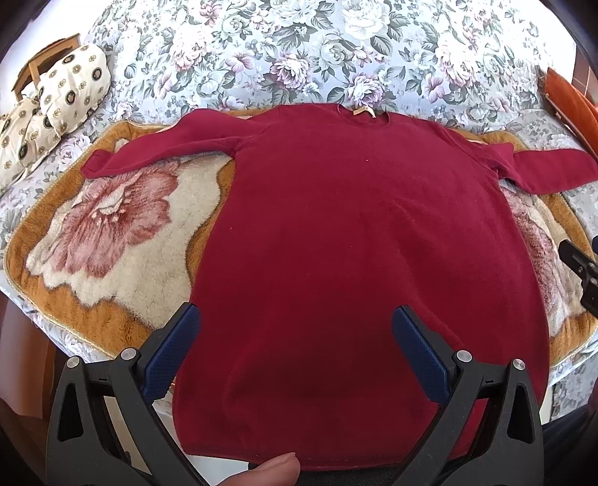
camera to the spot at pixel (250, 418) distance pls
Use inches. 4.5 inches.
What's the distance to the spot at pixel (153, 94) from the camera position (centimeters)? 38.4 centimeters.
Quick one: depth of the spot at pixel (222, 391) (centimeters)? 12.6 centimeters.
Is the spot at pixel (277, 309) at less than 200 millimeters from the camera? Yes.
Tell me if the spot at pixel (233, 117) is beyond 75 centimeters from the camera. No.
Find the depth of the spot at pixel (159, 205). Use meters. 0.233 meters.
